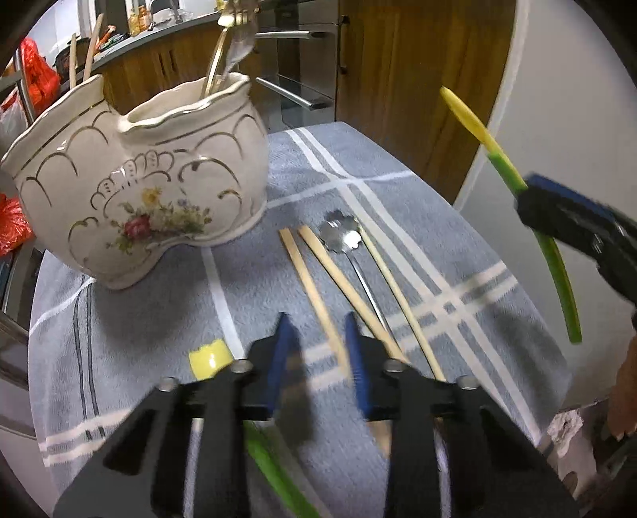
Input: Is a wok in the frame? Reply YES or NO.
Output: NO
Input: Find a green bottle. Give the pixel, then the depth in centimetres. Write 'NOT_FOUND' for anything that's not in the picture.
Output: NOT_FOUND
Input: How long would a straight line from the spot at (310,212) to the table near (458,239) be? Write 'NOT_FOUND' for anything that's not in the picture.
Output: 11.3cm
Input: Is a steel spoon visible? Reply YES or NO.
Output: YES
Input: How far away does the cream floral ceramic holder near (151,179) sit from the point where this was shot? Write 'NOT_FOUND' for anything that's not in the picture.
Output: 9.9cm
